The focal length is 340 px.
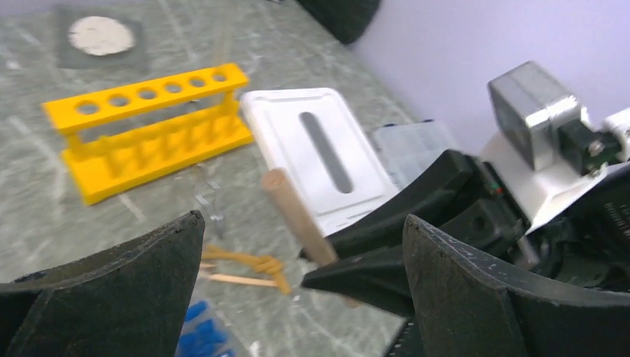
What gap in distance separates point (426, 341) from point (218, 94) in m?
0.528

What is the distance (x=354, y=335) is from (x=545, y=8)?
0.636 metres

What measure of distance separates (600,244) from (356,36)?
724mm

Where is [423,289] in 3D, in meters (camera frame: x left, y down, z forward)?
(-0.038, 0.039, 0.117)

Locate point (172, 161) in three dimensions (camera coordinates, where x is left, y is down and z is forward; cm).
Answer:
(18.7, -2.3, 44.1)

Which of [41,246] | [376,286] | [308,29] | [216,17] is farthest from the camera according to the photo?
[308,29]

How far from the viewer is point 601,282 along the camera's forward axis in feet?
0.671

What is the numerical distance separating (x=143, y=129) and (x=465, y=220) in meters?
0.426

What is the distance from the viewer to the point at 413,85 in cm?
80.1

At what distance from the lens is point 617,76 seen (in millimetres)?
565

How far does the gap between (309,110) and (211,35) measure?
23.8cm

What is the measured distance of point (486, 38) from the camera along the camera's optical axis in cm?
66.1

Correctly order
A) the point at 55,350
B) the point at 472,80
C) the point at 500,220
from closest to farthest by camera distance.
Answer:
the point at 55,350, the point at 500,220, the point at 472,80

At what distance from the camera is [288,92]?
2.029 ft

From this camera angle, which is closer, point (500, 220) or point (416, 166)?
point (500, 220)

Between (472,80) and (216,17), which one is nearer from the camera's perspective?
(216,17)

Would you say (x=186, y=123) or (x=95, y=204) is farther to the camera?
(x=186, y=123)

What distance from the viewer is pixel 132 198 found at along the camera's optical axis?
0.417m

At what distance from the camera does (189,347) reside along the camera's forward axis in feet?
1.085

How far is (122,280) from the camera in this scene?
0.284ft

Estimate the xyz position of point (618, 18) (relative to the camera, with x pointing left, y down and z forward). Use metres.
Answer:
(-0.490, -0.258, 0.534)

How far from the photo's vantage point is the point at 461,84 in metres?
0.732

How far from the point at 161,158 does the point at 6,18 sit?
31.3 cm
